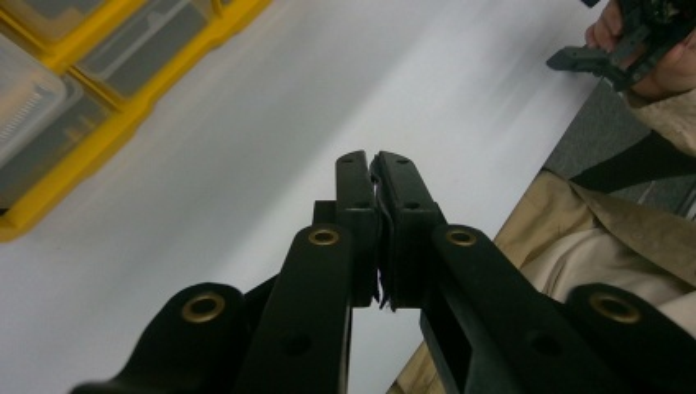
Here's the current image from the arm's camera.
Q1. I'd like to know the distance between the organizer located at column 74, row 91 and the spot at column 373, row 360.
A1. 32.6 centimeters

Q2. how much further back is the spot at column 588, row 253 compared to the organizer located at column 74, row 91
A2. Something like 28.1 centimeters.

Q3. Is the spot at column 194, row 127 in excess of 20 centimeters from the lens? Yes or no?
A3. yes

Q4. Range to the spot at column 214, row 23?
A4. Close to 32.4 centimeters.

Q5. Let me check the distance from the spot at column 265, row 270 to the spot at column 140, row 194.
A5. Approximately 13.2 centimeters.

